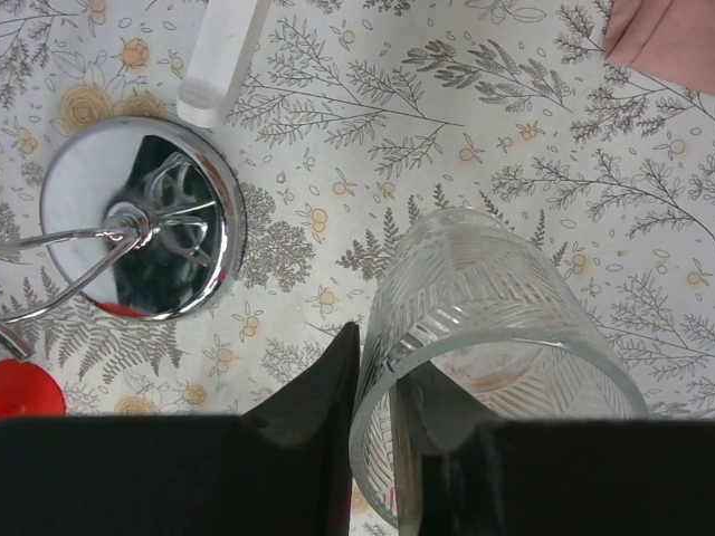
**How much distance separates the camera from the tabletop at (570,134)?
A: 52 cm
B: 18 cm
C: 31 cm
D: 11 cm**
C

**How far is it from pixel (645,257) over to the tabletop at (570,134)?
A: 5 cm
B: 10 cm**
B

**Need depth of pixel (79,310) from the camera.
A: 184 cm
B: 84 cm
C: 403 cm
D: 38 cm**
D

